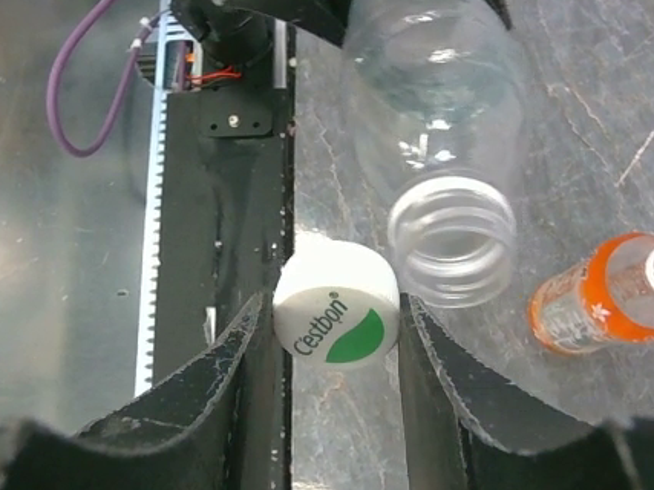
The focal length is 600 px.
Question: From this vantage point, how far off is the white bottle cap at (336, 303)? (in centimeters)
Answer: 13.3

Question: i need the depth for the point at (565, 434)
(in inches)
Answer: 2.8

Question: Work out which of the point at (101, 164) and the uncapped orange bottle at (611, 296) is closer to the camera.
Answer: uncapped orange bottle at (611, 296)

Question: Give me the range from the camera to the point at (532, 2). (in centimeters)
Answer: 57.2

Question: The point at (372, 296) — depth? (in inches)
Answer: 5.2

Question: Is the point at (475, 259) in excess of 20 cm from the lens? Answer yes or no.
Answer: no

